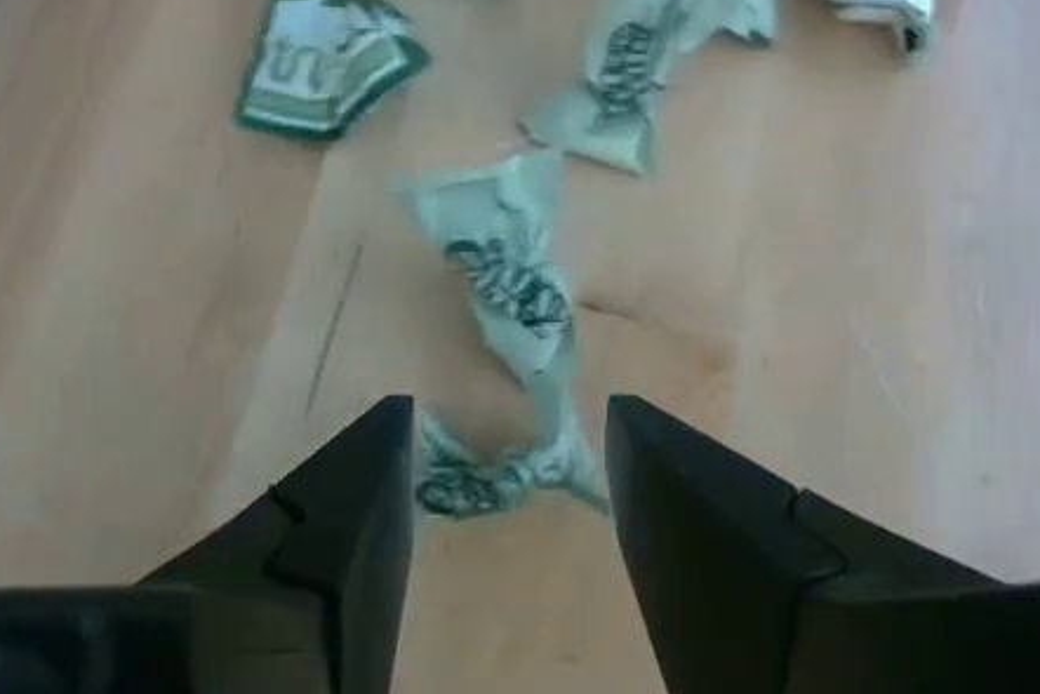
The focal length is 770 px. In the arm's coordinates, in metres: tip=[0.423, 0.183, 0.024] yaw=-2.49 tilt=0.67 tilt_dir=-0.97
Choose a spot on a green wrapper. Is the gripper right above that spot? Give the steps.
Green wrapper: at (342, 52)
Where the gripper would land: (505, 462)
Offset right in the picture ≈ -0.032 m
Offset up in the picture ≈ 0.075 m
Picture right, in the arm's axes = (cos(yaw), sin(yaw)) = (cos(-2.49), sin(-2.49)) = (-0.795, -0.606)
Picture up, in the arm's axes = (-sin(yaw), cos(yaw)) = (0.606, -0.795)
Move = offset right * picture right + offset up * picture up = -0.032 * (-0.795, -0.606) + 0.075 * (0.606, -0.795) = (0.071, -0.040) m
Goal = tip + move = (0.423, 0.183) + (0.071, -0.040) = (0.494, 0.143) m
Distance to move = sqrt(0.071^2 + (-0.040)^2) = 0.081 m
Lined up (within 0.02 m)? 0.081 >= 0.02, so no
